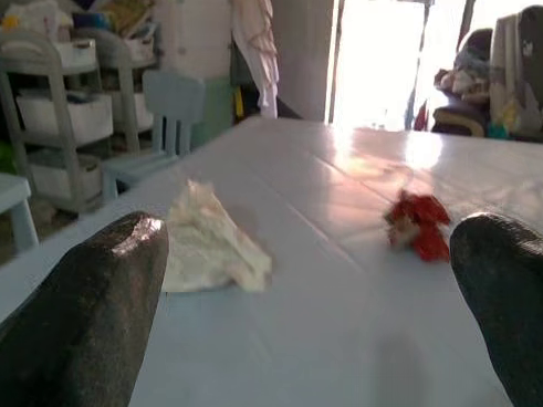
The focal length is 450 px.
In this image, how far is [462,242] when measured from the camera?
0.327 feet

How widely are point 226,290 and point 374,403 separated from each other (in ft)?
0.428

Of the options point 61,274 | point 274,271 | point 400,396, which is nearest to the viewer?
point 61,274

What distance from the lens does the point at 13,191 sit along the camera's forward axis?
114.2cm

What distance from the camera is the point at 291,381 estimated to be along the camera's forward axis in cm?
25.0

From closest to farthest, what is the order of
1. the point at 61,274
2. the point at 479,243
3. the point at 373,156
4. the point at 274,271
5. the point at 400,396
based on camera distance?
the point at 61,274
the point at 479,243
the point at 400,396
the point at 274,271
the point at 373,156

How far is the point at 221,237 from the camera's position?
348mm

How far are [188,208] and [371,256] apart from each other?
15.8cm

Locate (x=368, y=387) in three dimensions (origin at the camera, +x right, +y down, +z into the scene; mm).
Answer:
(54, 102, 248)

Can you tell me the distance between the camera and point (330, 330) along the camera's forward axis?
0.954 ft

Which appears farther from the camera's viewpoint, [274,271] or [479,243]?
[274,271]

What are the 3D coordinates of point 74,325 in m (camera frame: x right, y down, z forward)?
(-0.028, 0.017, 0.063)

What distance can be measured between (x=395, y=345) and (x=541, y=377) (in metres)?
0.218

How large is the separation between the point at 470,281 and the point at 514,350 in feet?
0.061

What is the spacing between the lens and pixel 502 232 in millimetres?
90

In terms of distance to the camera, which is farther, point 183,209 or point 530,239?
point 183,209

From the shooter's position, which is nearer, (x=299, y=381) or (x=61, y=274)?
(x=61, y=274)

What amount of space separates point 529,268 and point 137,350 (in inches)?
2.78

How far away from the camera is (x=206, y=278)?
0.329 m

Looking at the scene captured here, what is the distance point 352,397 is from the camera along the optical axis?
242 millimetres

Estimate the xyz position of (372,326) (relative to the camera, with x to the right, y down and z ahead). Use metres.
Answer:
(0.066, 0.081, 0.295)

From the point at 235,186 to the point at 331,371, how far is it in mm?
294

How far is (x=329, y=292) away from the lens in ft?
1.082
